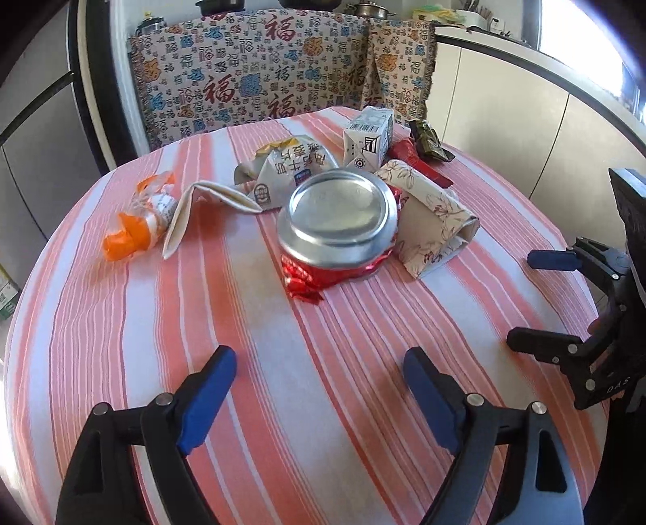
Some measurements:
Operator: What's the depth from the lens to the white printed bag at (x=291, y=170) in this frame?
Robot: 164 mm
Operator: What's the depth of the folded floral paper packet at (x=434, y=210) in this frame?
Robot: 141 mm
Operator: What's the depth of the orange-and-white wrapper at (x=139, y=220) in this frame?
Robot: 133 mm
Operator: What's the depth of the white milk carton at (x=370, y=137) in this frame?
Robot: 202 mm
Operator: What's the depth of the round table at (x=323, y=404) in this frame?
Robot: 103 mm
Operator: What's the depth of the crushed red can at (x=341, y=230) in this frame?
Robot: 107 mm
